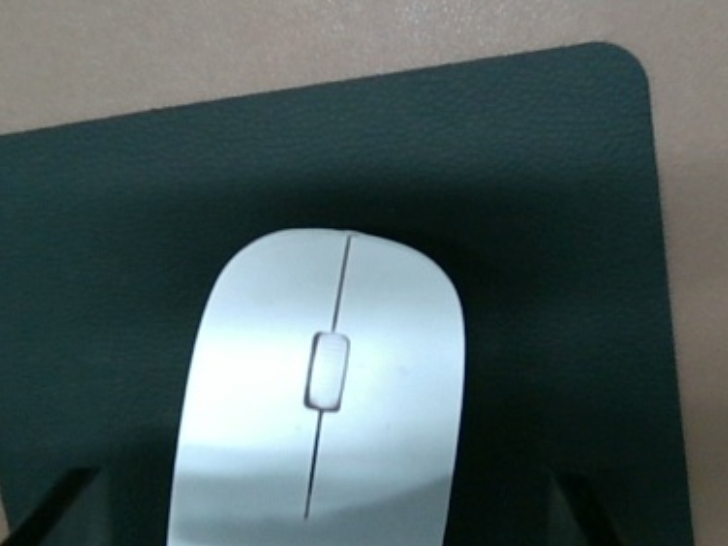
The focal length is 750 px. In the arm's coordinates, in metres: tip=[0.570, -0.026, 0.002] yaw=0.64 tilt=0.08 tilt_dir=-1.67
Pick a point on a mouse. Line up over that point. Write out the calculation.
Mouse: at (322, 401)
Going straight down, the gripper lands at: (330, 489)
Offset right in the picture ≈ 0.000 m
Offset up in the picture ≈ 0.025 m
Picture right, in the arm's axes = (cos(yaw), sin(yaw)) = (cos(0.64), sin(0.64)) = (0.802, 0.597)
Picture up, in the arm's axes = (-sin(yaw), cos(yaw)) = (-0.597, 0.802)
Move = offset right · picture right + offset up · picture up = 0.000 · (0.802, 0.597) + 0.025 · (-0.597, 0.802) = (-0.015, 0.020) m
Target = tip + move = (0.570, -0.026) + (-0.015, 0.020) = (0.555, -0.006) m
Length of the move = √((-0.015)² + 0.020²) = 0.025 m
Lined up already (within 0.02 m)? 0.025 ≥ 0.02, so no
